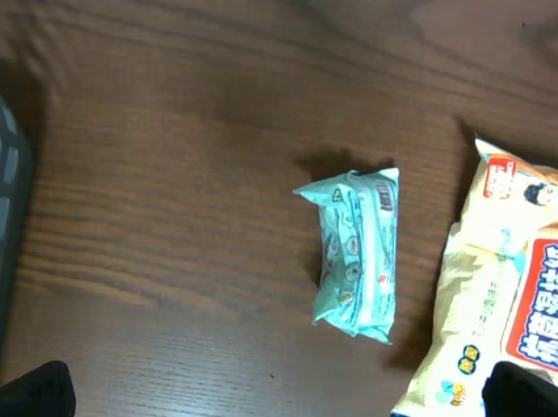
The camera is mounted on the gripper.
> The small teal pack at (x=355, y=197) is to the right of the end effector, true?
yes
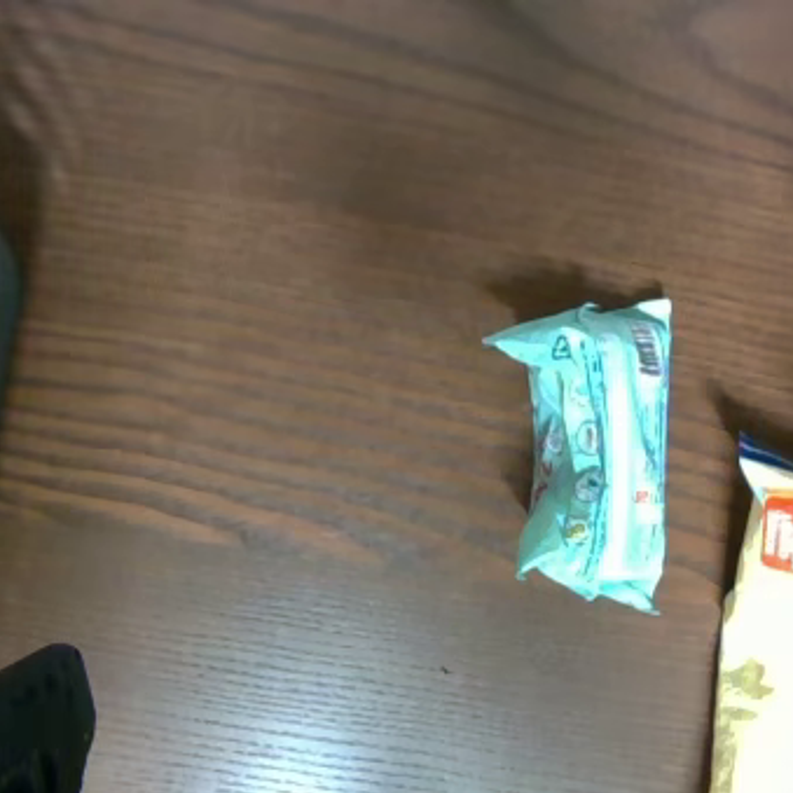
> The small teal pack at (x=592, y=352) is to the right of the end effector, true?
yes
